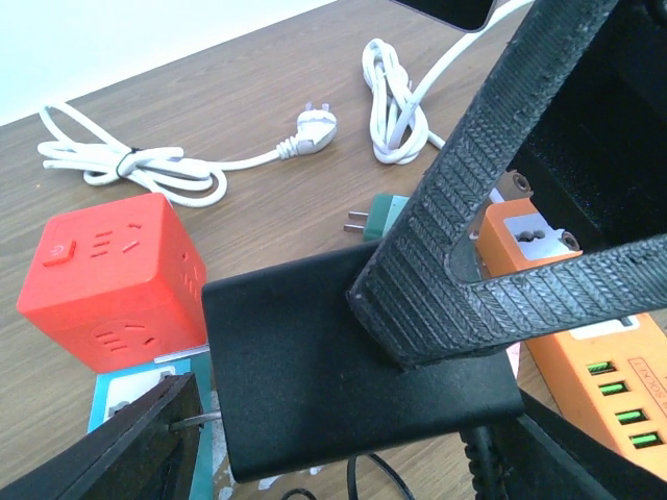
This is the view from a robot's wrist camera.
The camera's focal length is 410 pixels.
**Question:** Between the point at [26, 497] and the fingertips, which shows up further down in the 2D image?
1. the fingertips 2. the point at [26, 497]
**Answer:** 2

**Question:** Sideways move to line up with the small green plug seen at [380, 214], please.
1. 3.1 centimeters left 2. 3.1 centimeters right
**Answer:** 2

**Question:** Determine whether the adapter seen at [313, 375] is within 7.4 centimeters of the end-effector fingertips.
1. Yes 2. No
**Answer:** 1

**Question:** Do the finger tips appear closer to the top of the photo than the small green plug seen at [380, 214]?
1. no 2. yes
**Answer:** 1

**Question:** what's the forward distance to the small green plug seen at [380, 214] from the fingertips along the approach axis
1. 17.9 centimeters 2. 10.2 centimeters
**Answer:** 1

